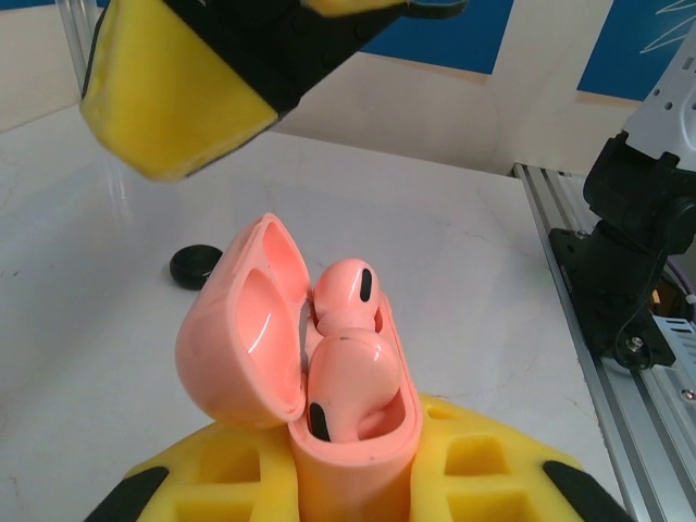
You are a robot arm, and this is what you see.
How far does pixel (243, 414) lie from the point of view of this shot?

6.2 centimetres

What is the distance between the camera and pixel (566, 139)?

66.6 centimetres

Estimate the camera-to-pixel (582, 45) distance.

59.0 centimetres

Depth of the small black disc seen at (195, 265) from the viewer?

36.6 centimetres

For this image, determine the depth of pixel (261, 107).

14.4 centimetres

